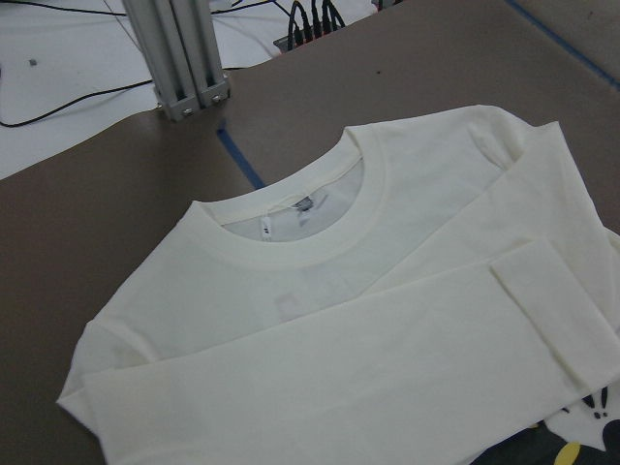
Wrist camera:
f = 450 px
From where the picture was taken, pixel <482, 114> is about 45 centimeters away.
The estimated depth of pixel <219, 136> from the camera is 44 centimeters.
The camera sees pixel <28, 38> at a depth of 64 centimeters.
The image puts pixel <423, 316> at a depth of 36 centimeters.
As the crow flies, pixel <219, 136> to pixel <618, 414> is 41 centimeters.
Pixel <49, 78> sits 61 centimeters from the camera.
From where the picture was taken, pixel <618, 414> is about 33 centimeters away.
